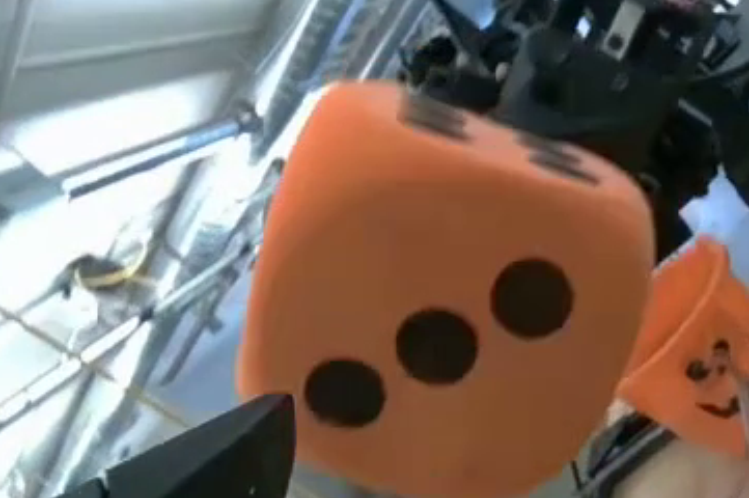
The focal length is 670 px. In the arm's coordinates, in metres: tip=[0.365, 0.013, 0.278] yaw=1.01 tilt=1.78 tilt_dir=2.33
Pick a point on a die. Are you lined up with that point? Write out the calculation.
Die: pixel (445, 297)
Where the gripper would land, going straight down: below the image
Offset right in the image ~ 0.003 m
Offset up in the image ~ 0.023 m
Image right, in the arm's axes = (cos(yaw), sin(yaw)) = (cos(1.01), sin(1.01)) = (0.532, 0.847)
Image up, in the arm's axes = (-sin(yaw), cos(yaw)) = (-0.847, 0.532)
Move = offset right * image right + offset up * image up = 0.003 * (0.532, 0.847) + 0.023 * (-0.847, 0.532) = (-0.018, 0.015) m
New position = tip + move = (0.365, 0.013) + (-0.018, 0.015) = (0.347, 0.028) m
Distance to move = sqrt((-0.018)**2 + 0.015**2) = 0.023 m
Lined up (within 0.02 m)? 0.023 >= 0.02, so no
